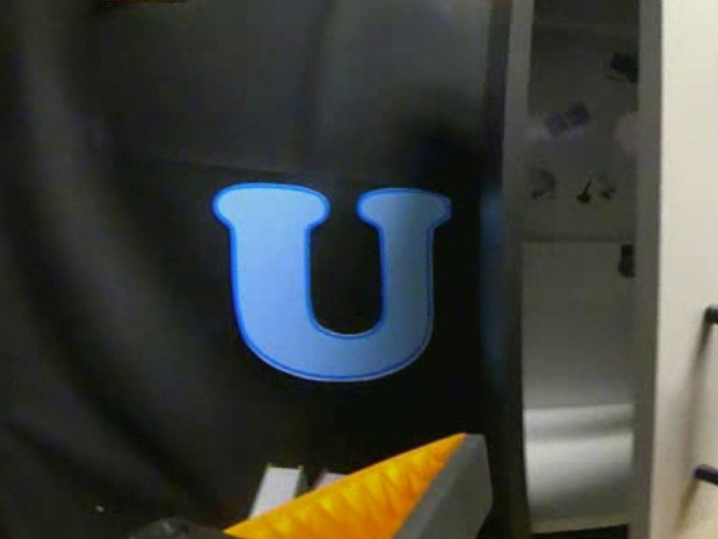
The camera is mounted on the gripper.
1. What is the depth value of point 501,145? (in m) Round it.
From where the picture was taken, point 501,145 is about 0.39 m away.
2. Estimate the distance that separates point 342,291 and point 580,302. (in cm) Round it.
Between point 342,291 and point 580,302, the distance is 33 cm.
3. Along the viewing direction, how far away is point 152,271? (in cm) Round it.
Point 152,271 sits 82 cm from the camera.
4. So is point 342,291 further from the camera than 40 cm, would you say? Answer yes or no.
Yes
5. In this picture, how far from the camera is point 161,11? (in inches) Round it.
Seen from the camera, point 161,11 lies at a depth of 30 in.
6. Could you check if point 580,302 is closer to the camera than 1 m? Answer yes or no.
Yes
